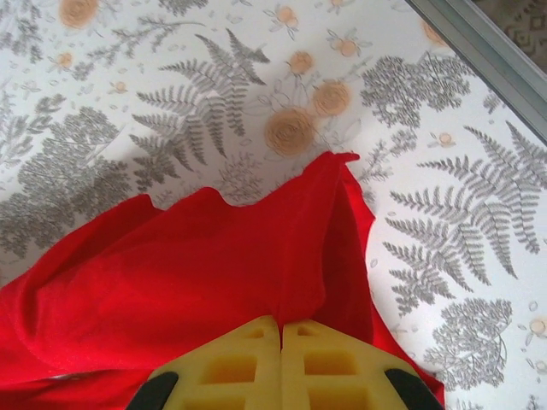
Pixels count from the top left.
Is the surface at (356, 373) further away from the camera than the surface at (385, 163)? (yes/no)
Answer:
No
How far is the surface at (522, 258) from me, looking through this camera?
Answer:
22.9 centimeters
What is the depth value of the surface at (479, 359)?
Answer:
22.9 centimeters
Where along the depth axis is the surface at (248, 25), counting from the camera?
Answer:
27.8 centimeters
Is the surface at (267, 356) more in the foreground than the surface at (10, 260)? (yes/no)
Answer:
Yes
